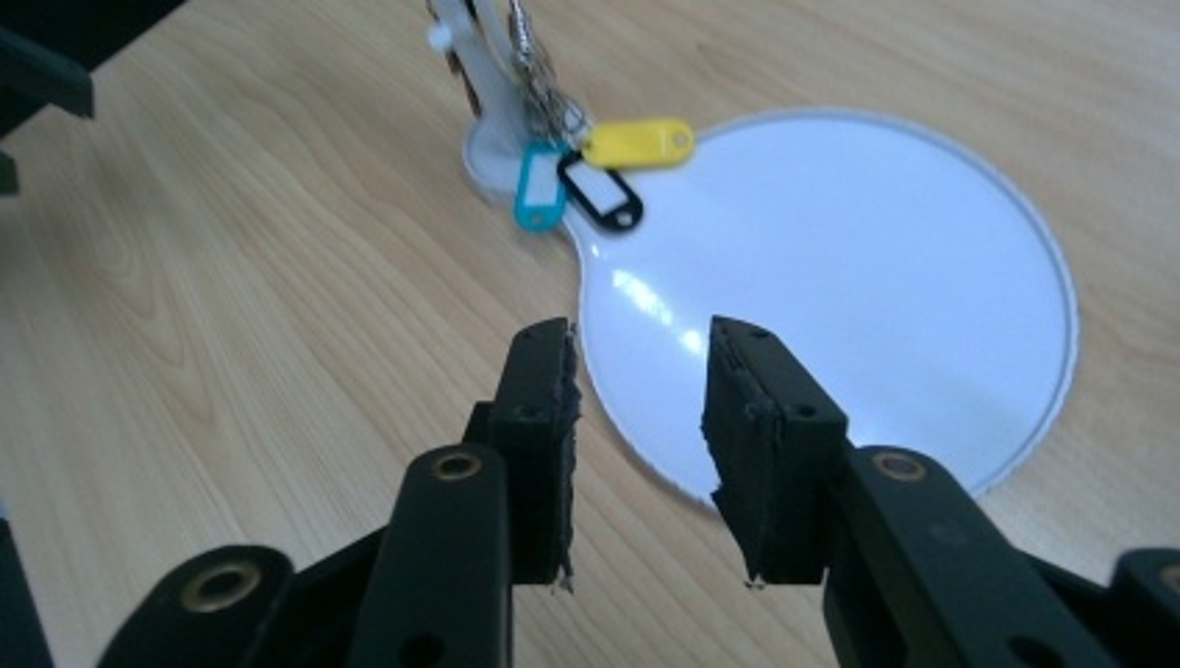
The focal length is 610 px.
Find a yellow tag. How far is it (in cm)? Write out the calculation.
Position in the image: (641, 140)
Edges: (583, 143), (694, 143)
Size in the image = 694 − 583 = 111 px
Physical size ≈ 4.8 cm
Depth = focal length × physical size ÷ size in the image = 610 × 4.8 ÷ 111 = 26.4 cm
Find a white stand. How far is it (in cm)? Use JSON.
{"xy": [480, 137], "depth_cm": 28.6}
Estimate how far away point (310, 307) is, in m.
0.284
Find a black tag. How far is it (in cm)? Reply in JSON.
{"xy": [602, 196], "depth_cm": 25.4}
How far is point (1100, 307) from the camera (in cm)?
20.9
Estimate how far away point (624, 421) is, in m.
0.216
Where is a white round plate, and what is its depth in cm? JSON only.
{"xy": [861, 279], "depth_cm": 21.9}
